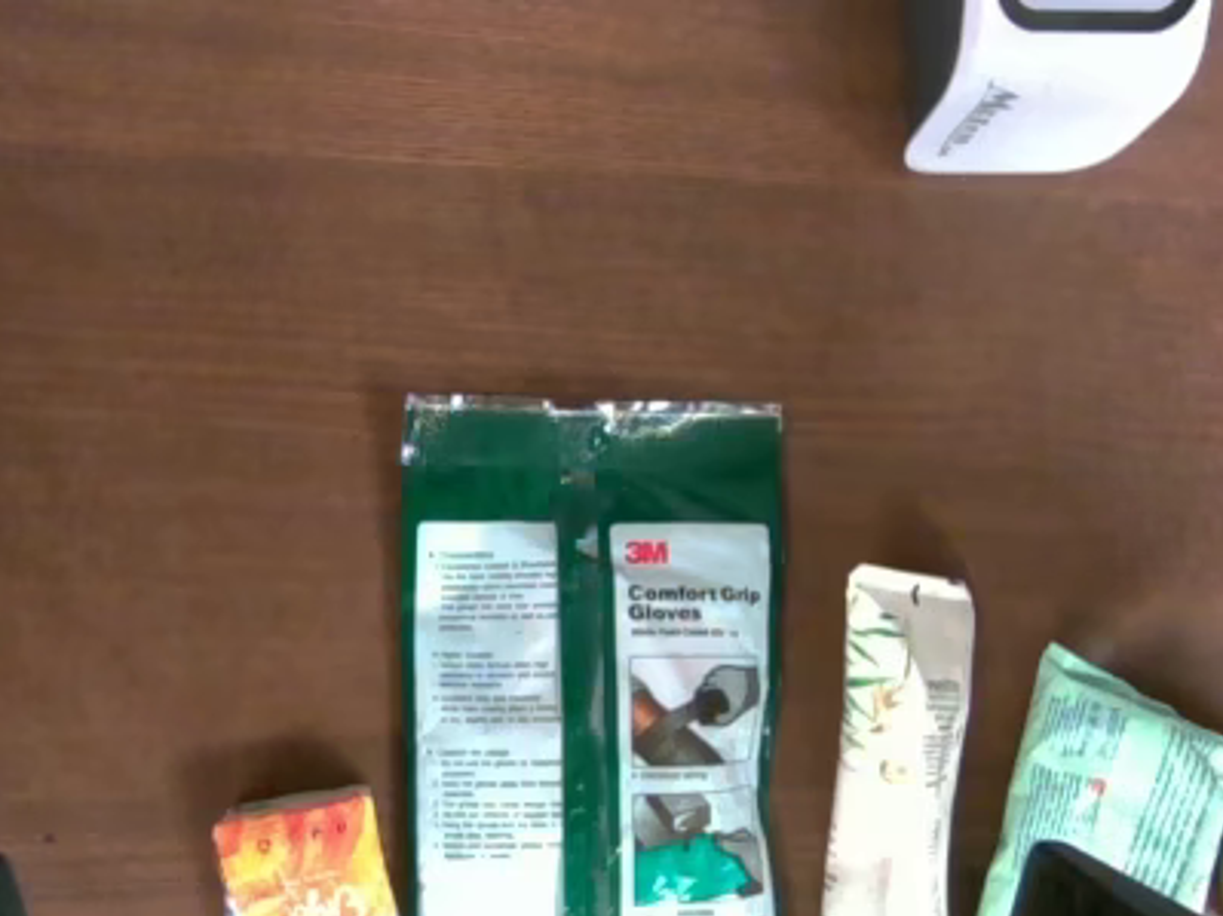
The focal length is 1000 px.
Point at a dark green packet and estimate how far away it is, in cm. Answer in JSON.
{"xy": [590, 516], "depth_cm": 36.4}
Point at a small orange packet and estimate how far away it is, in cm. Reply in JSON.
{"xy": [311, 893], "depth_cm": 32.7}
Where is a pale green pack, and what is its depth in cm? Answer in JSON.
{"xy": [1126, 785], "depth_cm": 35.2}
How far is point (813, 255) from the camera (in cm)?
38.8
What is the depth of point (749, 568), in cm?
36.6
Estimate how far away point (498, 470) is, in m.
0.365
